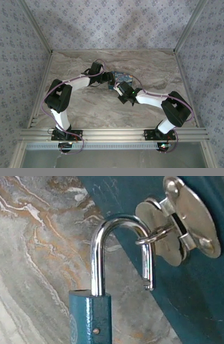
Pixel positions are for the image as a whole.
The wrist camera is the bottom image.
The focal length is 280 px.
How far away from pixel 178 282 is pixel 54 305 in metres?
0.054

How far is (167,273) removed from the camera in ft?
0.350

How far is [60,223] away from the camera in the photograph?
0.126 meters

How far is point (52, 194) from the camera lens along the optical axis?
5.02 inches

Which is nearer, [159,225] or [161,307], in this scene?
[159,225]

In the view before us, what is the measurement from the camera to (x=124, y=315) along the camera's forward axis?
0.417ft

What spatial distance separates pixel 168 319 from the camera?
0.426ft

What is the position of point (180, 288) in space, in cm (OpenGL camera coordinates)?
(2.5, -1.1, -10.3)

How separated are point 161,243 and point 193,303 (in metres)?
0.025

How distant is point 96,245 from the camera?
0.085m

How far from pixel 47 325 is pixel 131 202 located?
62 mm

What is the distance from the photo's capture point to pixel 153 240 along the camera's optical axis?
0.087 m

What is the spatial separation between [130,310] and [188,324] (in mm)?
27

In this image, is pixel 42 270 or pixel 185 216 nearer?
pixel 185 216

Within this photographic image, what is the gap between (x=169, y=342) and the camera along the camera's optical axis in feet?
0.427

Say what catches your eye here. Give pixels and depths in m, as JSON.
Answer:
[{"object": "silver hasp", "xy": [193, 228], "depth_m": 0.076}]

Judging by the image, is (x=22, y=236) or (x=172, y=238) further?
(x=22, y=236)

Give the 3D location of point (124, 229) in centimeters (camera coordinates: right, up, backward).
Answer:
(0.5, 1.2, -12.0)
